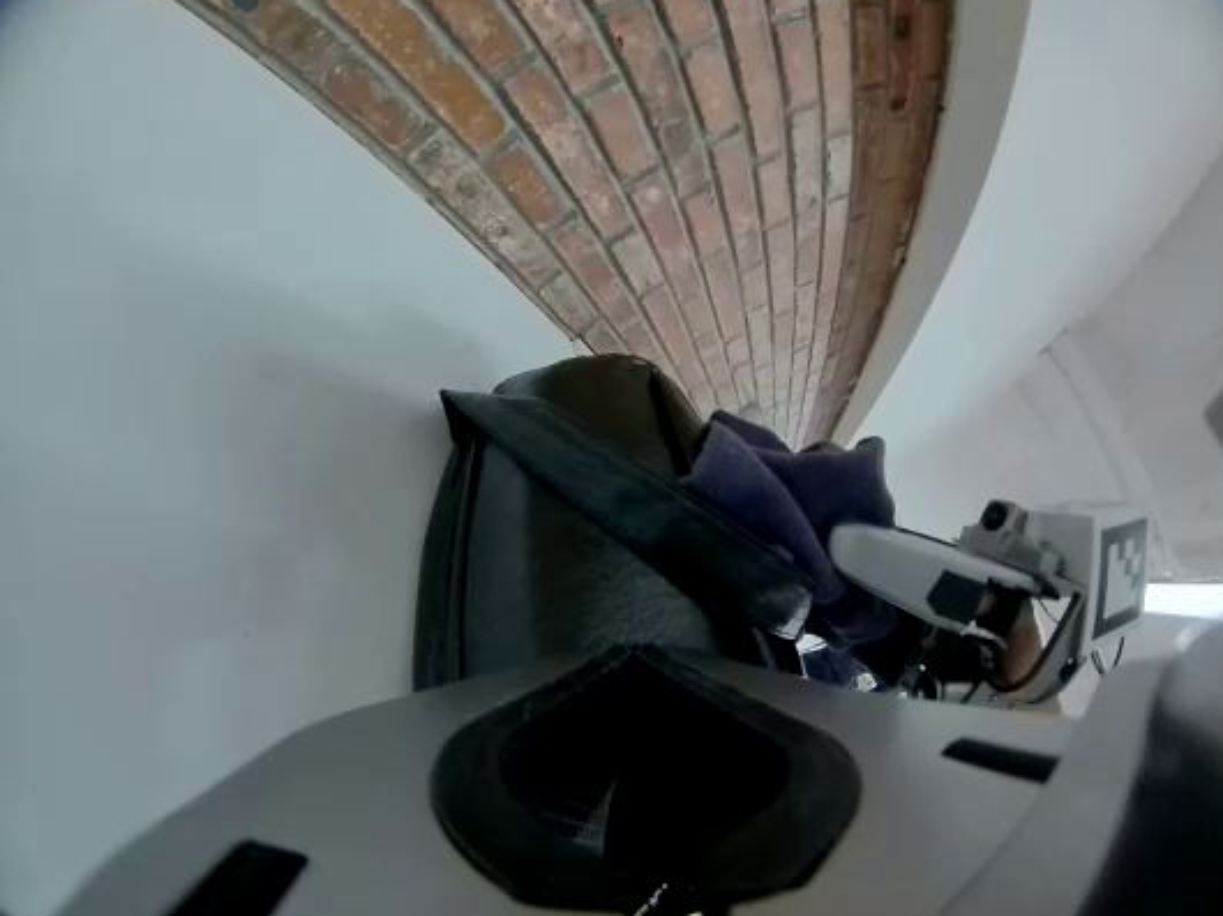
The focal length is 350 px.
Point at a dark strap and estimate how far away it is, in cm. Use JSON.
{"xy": [686, 541], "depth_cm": 13.5}
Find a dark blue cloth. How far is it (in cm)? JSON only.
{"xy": [783, 494], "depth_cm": 13.6}
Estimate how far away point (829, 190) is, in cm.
40.8
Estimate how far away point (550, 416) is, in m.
0.163
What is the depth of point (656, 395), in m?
0.215
